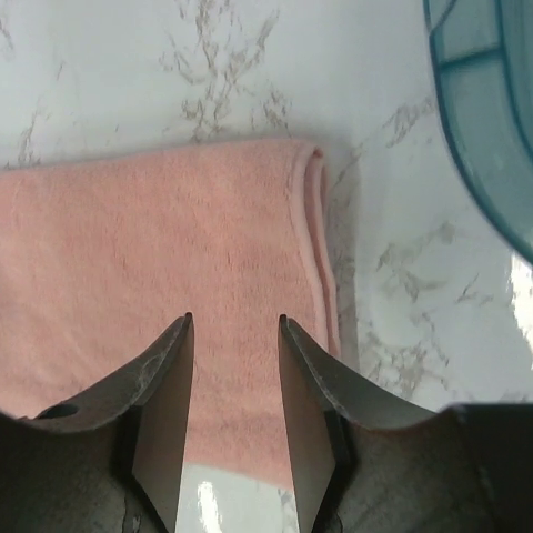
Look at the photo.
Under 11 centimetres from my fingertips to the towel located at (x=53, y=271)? no
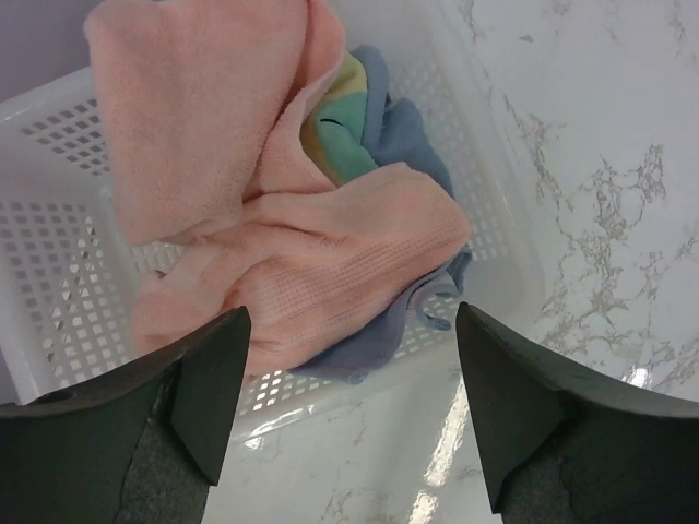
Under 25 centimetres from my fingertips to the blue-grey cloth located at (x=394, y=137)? yes
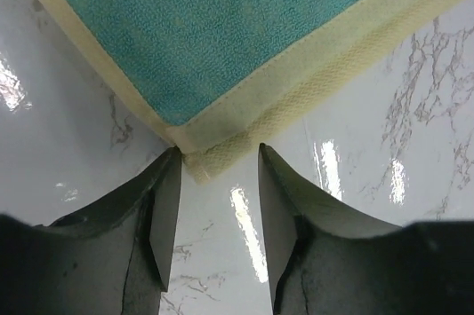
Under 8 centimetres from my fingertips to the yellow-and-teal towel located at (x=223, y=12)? yes
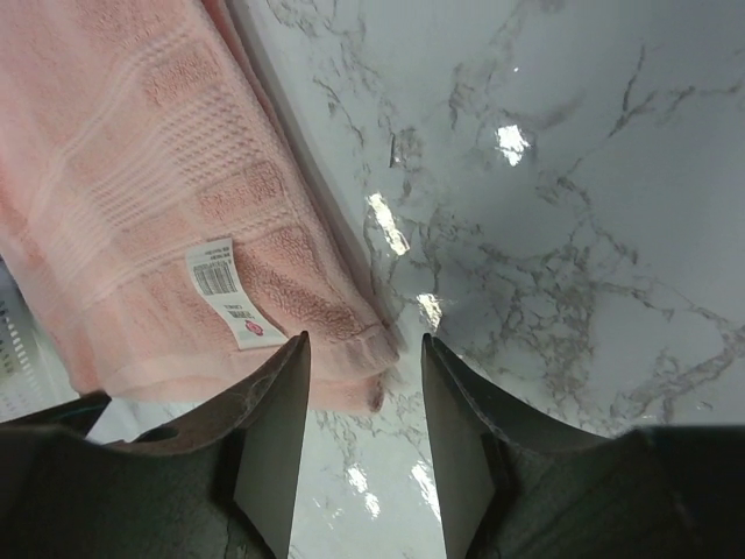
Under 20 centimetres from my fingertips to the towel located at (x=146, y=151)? yes
